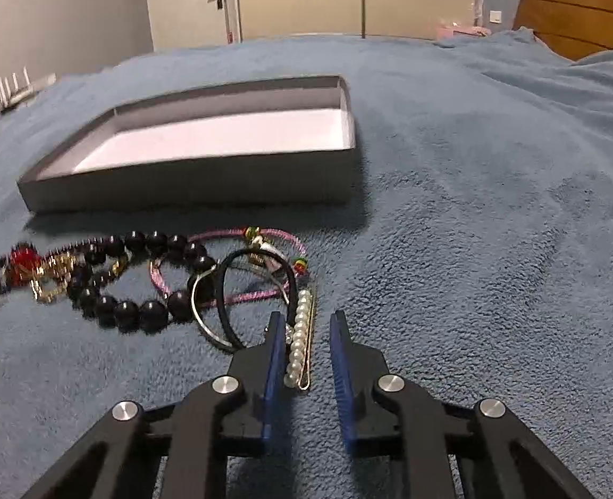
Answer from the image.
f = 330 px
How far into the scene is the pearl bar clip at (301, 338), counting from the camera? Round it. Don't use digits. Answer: Thirteen centimetres
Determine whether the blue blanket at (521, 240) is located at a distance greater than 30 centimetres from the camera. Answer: No
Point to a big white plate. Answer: No big white plate in view
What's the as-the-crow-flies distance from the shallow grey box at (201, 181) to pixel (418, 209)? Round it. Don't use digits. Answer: Fourteen centimetres
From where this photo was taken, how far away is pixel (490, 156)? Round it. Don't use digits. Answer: Twenty-four centimetres
